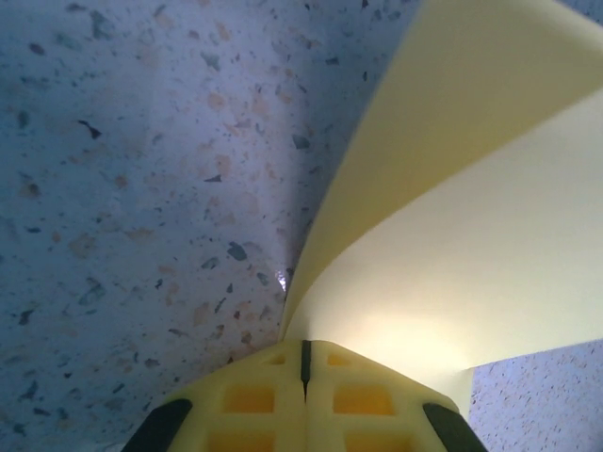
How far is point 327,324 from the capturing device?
0.307 ft

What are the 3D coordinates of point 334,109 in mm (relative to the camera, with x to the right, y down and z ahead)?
(7, -25, 79)

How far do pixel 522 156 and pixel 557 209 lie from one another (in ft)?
0.08

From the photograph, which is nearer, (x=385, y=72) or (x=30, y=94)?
(x=30, y=94)

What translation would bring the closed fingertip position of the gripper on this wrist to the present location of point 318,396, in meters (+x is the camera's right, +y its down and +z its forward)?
(0.002, -0.004, -0.028)

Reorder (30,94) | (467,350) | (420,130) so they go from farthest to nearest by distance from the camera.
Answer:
(467,350) > (420,130) > (30,94)

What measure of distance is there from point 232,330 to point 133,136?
4.5cm

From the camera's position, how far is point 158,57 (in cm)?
5.9

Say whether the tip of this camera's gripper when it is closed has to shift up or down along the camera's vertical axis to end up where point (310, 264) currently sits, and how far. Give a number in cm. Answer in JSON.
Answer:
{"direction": "up", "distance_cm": 2.5}

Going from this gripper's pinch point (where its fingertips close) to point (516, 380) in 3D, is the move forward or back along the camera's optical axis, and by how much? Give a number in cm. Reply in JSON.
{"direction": "forward", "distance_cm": 8.3}

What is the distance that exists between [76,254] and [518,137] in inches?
3.44

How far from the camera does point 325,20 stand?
0.07m

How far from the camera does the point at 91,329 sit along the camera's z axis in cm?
6.5

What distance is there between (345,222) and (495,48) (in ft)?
0.15

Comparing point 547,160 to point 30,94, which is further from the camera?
point 547,160

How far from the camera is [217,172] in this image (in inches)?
2.73

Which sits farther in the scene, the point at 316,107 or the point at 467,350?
the point at 467,350

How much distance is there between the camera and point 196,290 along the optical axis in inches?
2.91

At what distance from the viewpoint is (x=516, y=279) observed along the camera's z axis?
10.9 centimetres

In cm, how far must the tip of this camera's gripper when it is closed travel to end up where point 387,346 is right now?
3.1

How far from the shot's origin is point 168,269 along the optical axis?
0.228ft

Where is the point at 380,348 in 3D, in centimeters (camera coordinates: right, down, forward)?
(2.4, 3.7, 11.0)

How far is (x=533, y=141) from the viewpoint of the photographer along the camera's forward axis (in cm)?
7.8

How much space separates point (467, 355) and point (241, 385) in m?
0.10

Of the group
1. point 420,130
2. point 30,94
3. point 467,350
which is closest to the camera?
point 30,94

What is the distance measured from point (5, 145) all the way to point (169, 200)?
0.080ft

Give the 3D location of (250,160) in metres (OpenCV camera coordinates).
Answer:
(-0.010, -0.013, 0.072)
